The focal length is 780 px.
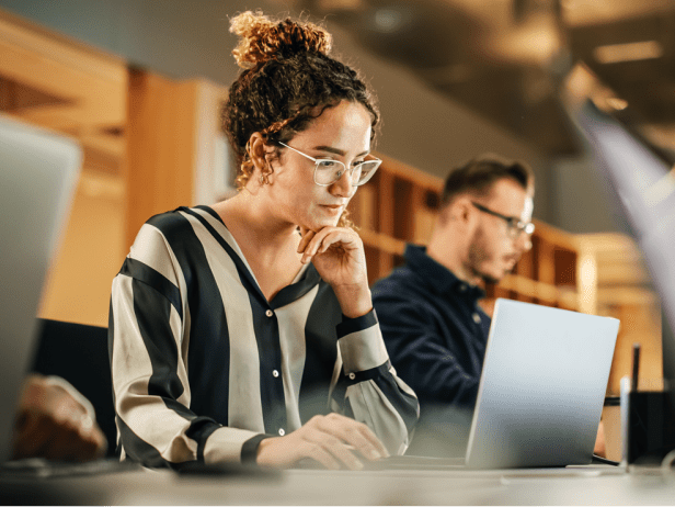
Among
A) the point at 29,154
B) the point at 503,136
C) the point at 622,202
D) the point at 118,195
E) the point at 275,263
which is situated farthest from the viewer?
the point at 503,136

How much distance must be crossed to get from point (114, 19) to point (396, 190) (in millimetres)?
1629

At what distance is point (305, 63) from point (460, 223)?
3.47 feet

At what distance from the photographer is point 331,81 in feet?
3.96

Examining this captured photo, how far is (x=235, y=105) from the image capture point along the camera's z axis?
4.15 ft

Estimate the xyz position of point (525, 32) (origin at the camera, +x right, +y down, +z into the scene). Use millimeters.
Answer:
(1102, -1294, 4603)

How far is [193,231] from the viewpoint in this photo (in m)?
1.16

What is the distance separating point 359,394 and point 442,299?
0.82 m

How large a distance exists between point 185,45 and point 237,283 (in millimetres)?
1437

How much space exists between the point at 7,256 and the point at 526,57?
15.7 feet

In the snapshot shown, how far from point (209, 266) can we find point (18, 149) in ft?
1.85

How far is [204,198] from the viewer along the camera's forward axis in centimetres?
269

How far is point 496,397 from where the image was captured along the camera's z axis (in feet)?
3.30

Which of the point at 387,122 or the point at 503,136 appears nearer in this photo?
the point at 387,122

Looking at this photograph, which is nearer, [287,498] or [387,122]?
[287,498]

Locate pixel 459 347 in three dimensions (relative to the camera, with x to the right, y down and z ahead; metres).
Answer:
(0.31, 0.23, 1.97)

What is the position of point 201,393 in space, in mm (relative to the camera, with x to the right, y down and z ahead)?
(-197, 201, 1132)

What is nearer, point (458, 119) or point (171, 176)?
point (171, 176)

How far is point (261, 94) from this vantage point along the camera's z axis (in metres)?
1.23

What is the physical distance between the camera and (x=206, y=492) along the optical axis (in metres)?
0.69

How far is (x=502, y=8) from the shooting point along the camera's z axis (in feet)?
14.1

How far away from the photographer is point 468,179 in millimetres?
2198

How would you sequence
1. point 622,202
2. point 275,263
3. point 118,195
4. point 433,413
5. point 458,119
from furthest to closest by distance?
point 458,119 > point 118,195 > point 433,413 > point 275,263 > point 622,202
